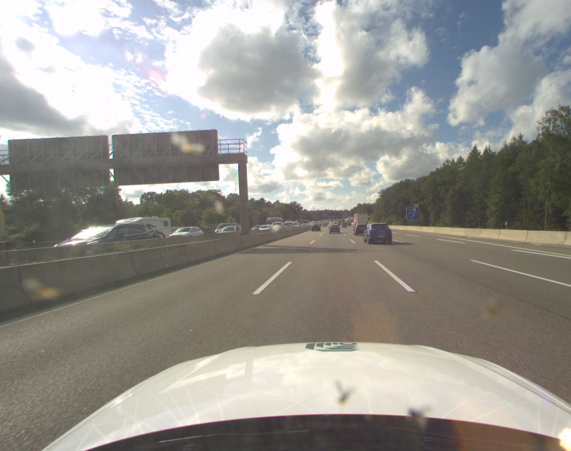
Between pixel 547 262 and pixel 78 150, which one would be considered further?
pixel 78 150

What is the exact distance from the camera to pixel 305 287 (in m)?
7.62

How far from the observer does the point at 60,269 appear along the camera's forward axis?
803 cm

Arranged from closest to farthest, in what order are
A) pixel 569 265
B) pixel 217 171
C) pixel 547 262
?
1. pixel 569 265
2. pixel 547 262
3. pixel 217 171

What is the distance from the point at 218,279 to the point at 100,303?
292 cm

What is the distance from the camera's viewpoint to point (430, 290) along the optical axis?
6.68 meters

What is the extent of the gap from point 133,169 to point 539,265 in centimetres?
2761

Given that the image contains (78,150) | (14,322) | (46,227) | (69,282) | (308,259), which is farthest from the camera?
(46,227)

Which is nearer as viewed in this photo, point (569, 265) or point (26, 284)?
point (26, 284)

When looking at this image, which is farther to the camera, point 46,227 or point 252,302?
point 46,227

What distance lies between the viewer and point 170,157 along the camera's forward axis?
87.0 feet

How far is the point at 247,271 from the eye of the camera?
35.6ft

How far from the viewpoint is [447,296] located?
605 cm

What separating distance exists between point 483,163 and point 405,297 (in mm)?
83087

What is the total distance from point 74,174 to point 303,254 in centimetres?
2331

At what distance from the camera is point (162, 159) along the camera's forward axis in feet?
87.3

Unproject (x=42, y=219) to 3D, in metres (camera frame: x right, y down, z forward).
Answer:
(-32.66, -0.79, 48.28)

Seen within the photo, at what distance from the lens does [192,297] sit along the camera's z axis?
7.16 metres

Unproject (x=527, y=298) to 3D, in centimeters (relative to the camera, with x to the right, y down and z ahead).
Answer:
(471, 140, 557)

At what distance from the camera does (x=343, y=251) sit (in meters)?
17.4

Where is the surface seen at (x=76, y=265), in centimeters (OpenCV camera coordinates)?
(-499, 97, 847)

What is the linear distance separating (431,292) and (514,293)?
1.64 meters

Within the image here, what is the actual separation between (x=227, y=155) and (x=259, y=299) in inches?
816
